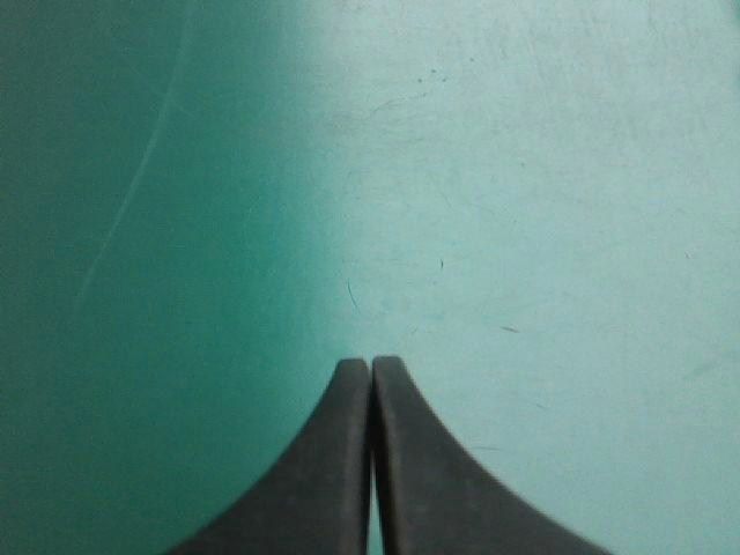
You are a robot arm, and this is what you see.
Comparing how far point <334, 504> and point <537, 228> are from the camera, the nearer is point <334, 504>.
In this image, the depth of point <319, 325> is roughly 0.292 metres.
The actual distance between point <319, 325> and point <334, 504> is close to 0.225 metres.
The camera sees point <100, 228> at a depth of 0.312 metres.
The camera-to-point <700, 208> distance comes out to 0.332 metres.
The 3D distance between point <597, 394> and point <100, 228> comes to 0.272 metres.
